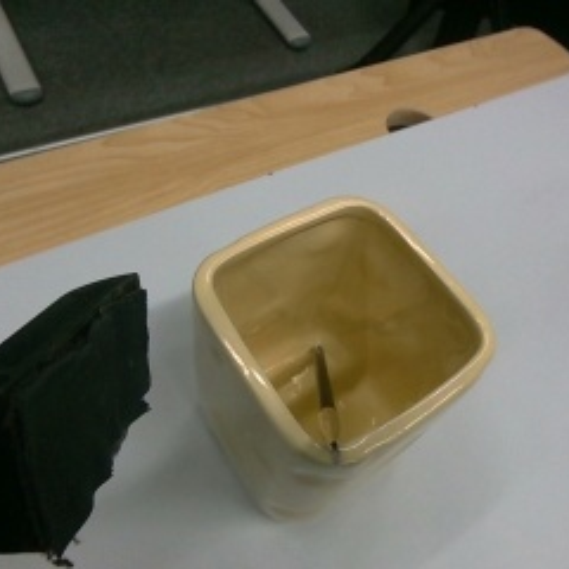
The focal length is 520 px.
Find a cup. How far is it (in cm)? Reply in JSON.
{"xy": [342, 356], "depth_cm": 26.8}
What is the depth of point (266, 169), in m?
0.374
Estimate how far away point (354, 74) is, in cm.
45.5
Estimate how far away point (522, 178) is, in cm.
38.7
